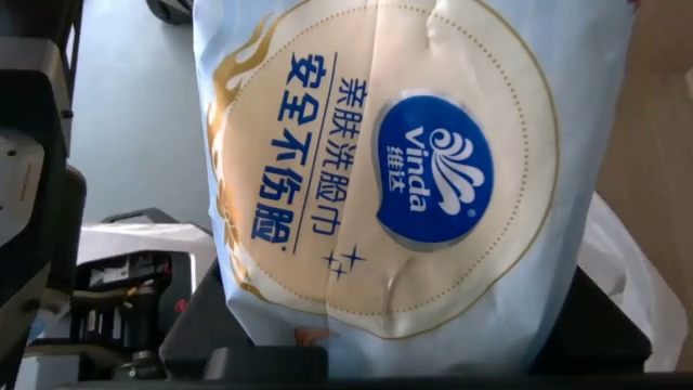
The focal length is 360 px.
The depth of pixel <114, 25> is 158.0 centimetres.
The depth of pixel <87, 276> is 88.9 centimetres.
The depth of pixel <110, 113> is 132.8 centimetres.
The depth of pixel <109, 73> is 145.6 centimetres.
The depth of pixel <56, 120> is 36.3 centimetres.
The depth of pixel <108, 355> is 78.5 centimetres.
